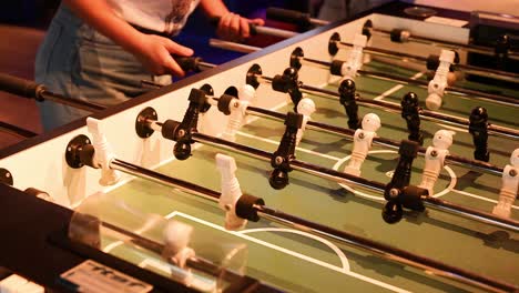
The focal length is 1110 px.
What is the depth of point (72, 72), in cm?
205.0
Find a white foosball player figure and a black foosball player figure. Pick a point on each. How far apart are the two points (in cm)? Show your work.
White foosball player figure: pixel (230, 192), depth ≈ 142.8 cm
Black foosball player figure: pixel (403, 187), depth ≈ 147.1 cm
Gap across the image ≈ 22.8 cm
Depth gap = 147.1 - 142.8 = 4.3 cm
Total distance = sqrt(gap across the image^2 + depth gap^2) = sqrt(22.8^2 + 4.3^2) = 23.2 cm
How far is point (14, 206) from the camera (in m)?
1.334
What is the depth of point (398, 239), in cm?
152.9
